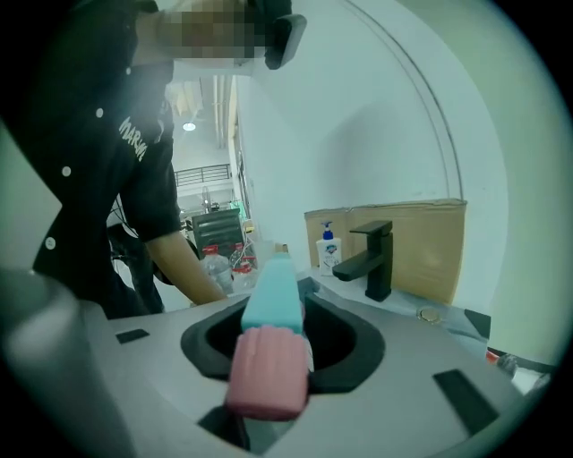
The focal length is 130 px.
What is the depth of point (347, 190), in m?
0.422
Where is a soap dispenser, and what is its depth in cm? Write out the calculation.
Position in the image: (329, 247)
Endpoints: (317, 248), (340, 247)
Span in the image = sqrt((340 - 317)^2 + (248 - 247)^2) = 23 px
Physical span: about 7.2 cm
Depth = focal length * physical span / span in the image = 130 * 7.2 / 23 = 40.7 cm
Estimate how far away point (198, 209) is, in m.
4.572
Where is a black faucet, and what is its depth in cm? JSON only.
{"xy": [374, 261], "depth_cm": 21.5}
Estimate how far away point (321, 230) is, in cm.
57.2
